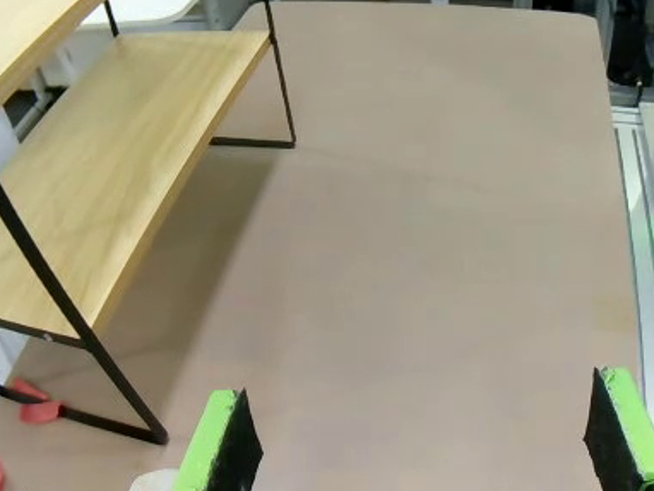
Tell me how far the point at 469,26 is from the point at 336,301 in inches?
22.09

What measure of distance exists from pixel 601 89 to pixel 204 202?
0.545 metres

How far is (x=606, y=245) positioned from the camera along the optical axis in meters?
0.592

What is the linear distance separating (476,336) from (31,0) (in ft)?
1.485

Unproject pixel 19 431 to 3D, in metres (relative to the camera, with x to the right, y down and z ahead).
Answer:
(-0.300, 0.183, 0.536)

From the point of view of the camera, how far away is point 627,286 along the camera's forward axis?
1.816 ft

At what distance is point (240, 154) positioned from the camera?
2.528 ft

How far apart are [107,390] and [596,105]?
67.6 centimetres

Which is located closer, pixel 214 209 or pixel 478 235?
pixel 478 235

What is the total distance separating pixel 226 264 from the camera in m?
0.650

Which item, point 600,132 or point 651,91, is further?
point 651,91

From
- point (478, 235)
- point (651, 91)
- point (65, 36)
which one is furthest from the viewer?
point (651, 91)

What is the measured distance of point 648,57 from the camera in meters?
2.019

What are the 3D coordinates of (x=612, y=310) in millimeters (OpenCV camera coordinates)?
(266, 64, 540)

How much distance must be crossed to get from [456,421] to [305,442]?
0.126 meters

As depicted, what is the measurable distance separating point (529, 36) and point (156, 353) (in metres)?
0.705

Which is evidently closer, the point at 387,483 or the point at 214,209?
the point at 387,483

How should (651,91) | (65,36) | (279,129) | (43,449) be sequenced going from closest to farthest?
(65,36) < (43,449) < (279,129) < (651,91)

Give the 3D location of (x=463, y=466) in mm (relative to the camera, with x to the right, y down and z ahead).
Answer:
(105, 177, 466)

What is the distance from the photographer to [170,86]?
23.63 inches

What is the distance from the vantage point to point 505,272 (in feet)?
1.938

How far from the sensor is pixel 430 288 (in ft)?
1.940

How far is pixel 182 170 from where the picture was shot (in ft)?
1.672
